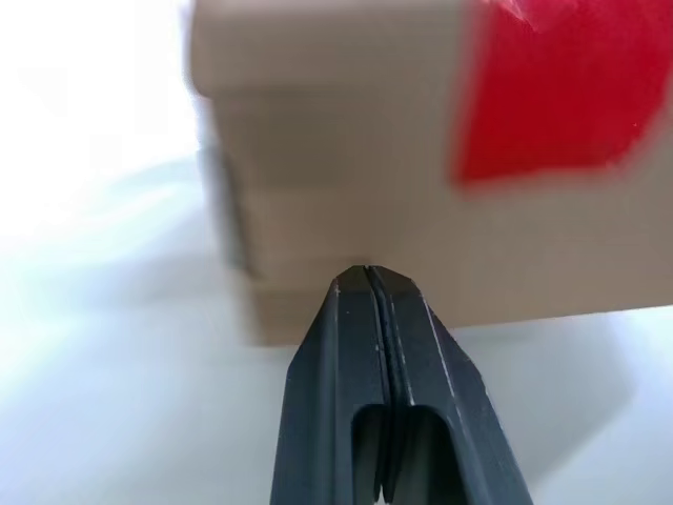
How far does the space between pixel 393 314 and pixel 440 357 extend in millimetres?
10

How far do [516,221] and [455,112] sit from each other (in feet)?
0.100

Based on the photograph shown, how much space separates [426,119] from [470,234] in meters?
0.030

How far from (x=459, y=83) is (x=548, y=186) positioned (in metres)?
0.031

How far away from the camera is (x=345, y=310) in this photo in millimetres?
70

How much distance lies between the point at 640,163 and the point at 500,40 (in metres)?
0.042

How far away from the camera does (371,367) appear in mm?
61

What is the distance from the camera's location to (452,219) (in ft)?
0.285

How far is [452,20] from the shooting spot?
62 millimetres

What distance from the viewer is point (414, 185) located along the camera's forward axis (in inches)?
3.15

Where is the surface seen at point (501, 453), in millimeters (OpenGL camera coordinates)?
(22, -26, -54)

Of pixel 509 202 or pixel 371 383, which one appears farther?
pixel 509 202

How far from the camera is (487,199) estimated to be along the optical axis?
0.275ft

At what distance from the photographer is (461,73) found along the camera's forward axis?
0.067 metres

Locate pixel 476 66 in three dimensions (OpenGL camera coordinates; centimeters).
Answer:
(2.3, 3.1, -6.7)

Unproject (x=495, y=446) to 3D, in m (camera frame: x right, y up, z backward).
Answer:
(0.021, -0.026, -0.055)

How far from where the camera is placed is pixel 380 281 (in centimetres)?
7.6

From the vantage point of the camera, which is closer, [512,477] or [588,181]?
[512,477]

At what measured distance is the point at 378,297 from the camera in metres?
0.074

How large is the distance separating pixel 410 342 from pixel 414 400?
0.010m
